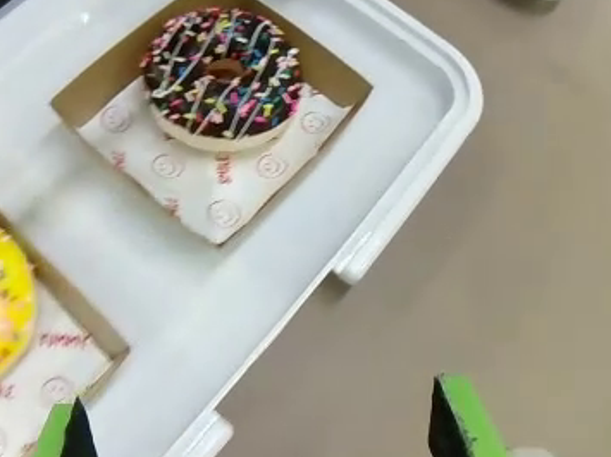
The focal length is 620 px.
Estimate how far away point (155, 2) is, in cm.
40.5
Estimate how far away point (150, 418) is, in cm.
30.4
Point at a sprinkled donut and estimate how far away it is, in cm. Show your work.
Pixel: (219, 67)
Edges: (150, 101), (296, 57)
Apparent span = sqrt((296 - 150)^2 + (101 - 57)^2) = 152 px
Actual span ≈ 9.0 cm
Distance from the camera = focal length * actual span / apparent span = 620 * 9.0 / 152 = 36.7 cm
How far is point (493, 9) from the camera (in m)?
0.449
